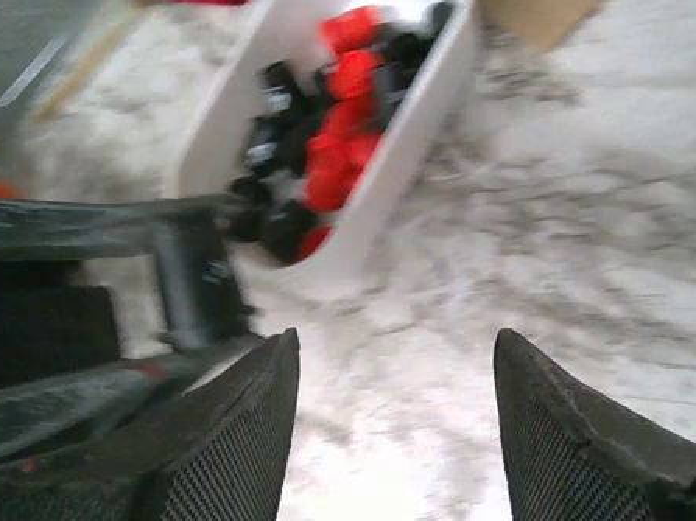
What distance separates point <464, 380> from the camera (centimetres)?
37.0 cm or so.

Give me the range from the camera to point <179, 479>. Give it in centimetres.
I'd say 7.2 cm.

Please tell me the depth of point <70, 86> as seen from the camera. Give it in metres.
That's 0.668 m.

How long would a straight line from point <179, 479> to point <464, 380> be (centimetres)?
Looks like 31.6 cm.

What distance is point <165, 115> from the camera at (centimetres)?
Close to 58.1 cm.

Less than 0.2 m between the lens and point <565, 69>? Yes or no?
no

